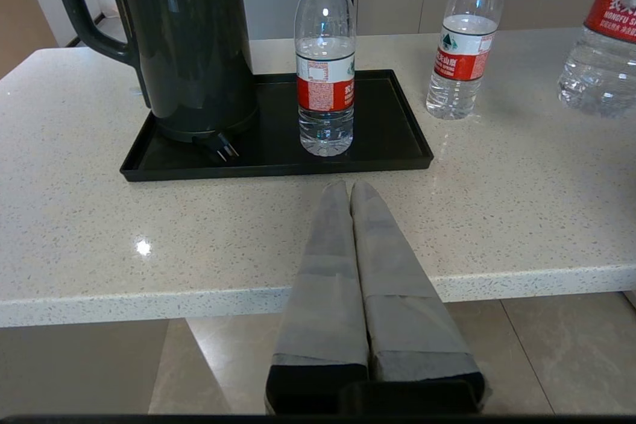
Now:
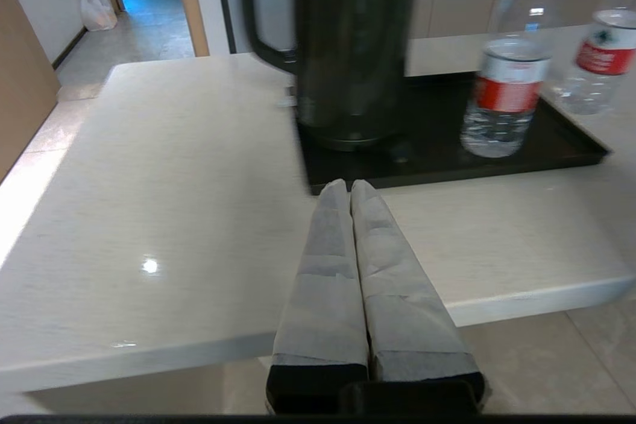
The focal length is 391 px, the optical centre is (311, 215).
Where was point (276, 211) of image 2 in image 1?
[92, 194]
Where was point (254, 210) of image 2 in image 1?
[72, 192]
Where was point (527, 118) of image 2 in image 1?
[348, 118]
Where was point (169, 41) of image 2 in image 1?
hidden
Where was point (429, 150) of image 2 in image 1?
[266, 145]
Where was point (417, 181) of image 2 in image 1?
[236, 174]
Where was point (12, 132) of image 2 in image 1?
hidden
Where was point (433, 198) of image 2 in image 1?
[245, 192]
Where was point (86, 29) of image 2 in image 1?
[103, 15]
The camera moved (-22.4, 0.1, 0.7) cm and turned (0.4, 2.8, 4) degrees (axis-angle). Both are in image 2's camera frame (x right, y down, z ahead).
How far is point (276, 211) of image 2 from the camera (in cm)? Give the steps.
Same point in image 1: (92, 194)
Lens distortion: small
Corrected for the turn = (92, 194) rotated by (-0.4, -2.8, -4) degrees = (65, 213)
Parallax in x = 65 - 276 = -211 px
Pixels from centre = 65 - 311 = -246 px
Depth = (focal length * move right - pixels from centre * move ahead) / parallax = (391 * (-22.4) - (-246) * 0.7) / (-211) = (-8758.4 - (-172.2)) / (-211) = -8586.2 / (-211) = 40.7 cm
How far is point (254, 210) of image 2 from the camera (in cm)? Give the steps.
Same point in image 1: (72, 192)
Lens distortion: small
Corrected for the turn = (72, 192) rotated by (-0.4, -2.8, -4) degrees = (44, 212)
Parallax in x = 44 - 254 = -210 px
Pixels from centre = 44 - 311 = -267 px
Depth = (focal length * move right - pixels from centre * move ahead) / parallax = (391 * (-22.4) - (-267) * 0.7) / (-210) = (-8758.4 - (-186.9)) / (-210) = -8571.5 / (-210) = 40.8 cm
